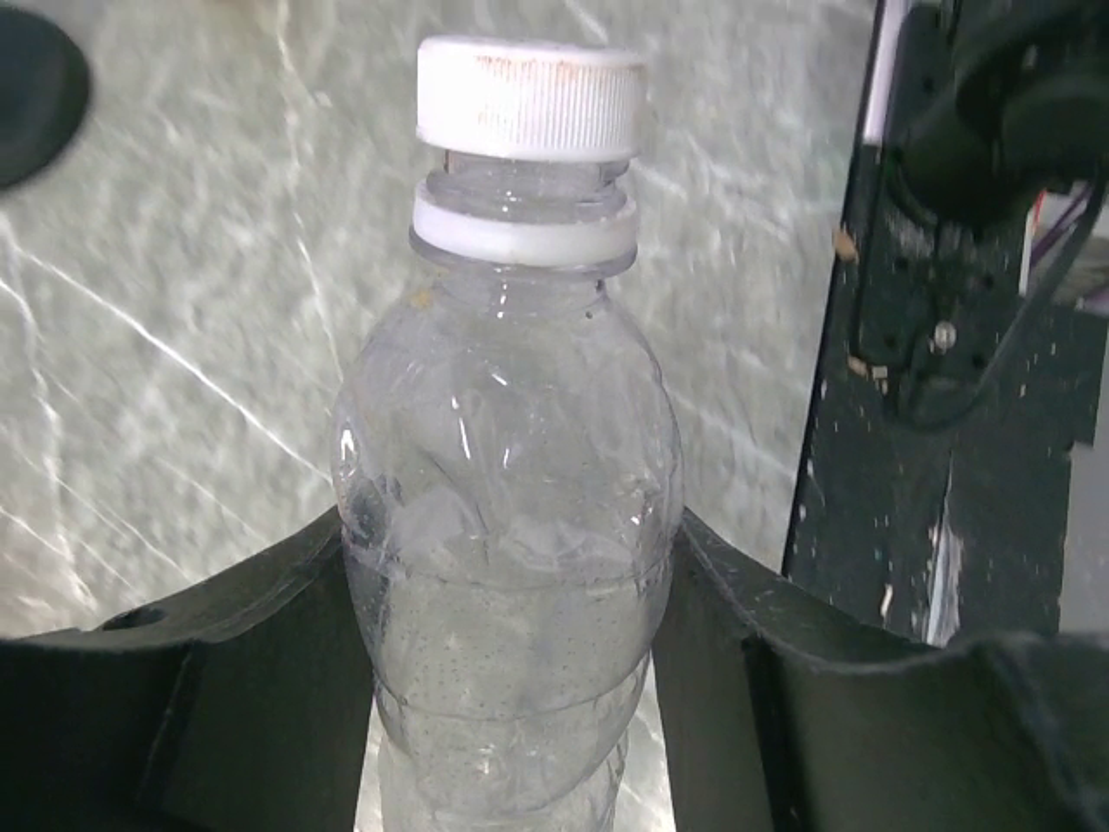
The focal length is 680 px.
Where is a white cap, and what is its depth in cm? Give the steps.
Location: (529, 103)
Edges: (417, 93), (644, 108)
Span in the image = √((644 − 417)² + (108 − 93)²) = 227 px
Actual span ≈ 2.7 cm
Depth = focal length × actual span ÷ span in the image = 680 × 2.7 ÷ 227 = 8.1 cm
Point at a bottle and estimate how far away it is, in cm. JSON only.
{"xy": [506, 463], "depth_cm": 9.0}
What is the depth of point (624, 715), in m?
0.117
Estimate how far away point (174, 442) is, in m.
0.325
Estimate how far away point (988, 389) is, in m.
0.310
